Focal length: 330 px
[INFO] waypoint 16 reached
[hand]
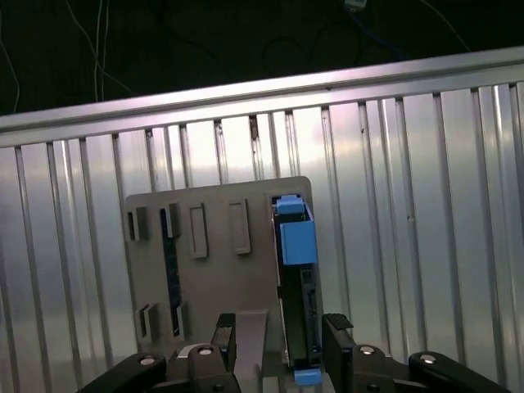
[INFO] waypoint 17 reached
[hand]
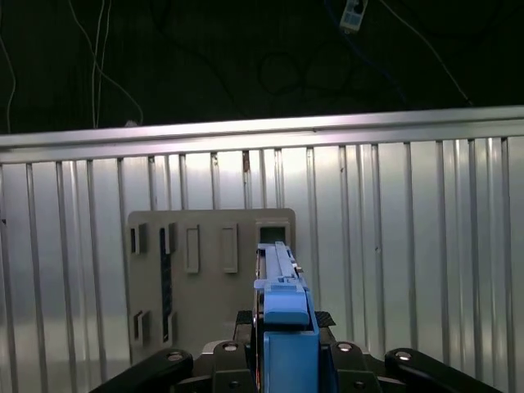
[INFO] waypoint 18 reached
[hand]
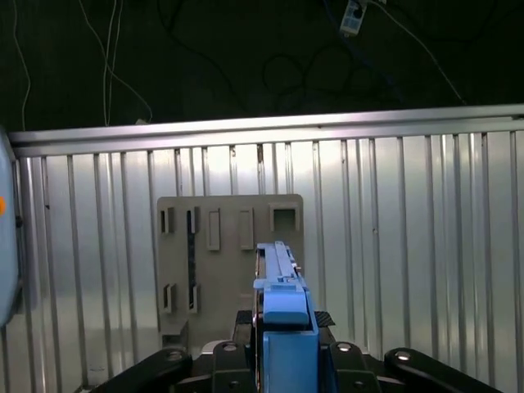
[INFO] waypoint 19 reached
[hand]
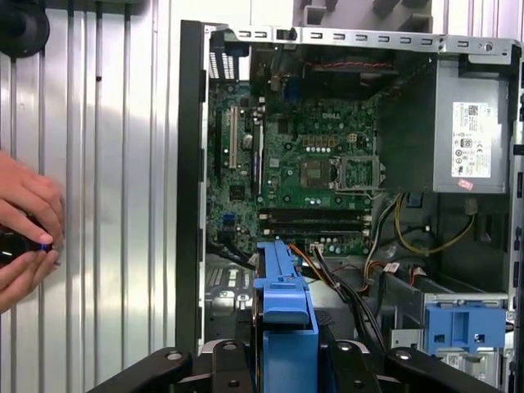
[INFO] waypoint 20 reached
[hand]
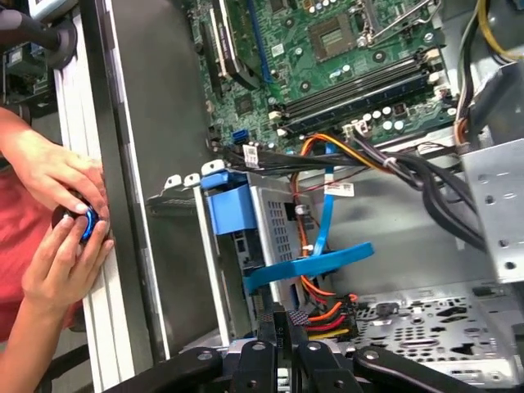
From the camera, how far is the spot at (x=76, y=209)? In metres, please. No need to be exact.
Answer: 0.44 metres.
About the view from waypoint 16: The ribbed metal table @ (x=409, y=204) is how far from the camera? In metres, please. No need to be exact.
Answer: 0.35 metres.
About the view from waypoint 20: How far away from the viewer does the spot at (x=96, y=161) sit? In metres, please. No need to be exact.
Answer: 0.50 metres.
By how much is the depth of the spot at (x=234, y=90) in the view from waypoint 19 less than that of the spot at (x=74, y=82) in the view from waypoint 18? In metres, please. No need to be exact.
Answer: 0.87 metres.
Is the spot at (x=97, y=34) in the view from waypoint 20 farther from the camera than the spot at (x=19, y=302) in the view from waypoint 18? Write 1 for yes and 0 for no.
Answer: 0
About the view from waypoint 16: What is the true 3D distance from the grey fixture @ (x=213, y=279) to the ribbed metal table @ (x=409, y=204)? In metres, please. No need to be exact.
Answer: 0.23 metres.
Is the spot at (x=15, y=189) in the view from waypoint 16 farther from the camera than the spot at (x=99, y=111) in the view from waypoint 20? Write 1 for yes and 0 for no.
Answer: 1
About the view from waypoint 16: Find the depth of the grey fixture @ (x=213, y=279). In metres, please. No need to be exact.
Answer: 0.36 metres.
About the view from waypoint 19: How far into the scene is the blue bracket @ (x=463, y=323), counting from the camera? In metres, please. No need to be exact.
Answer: 0.33 metres.
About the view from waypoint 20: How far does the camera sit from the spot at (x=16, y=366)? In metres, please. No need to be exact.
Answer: 0.50 metres.
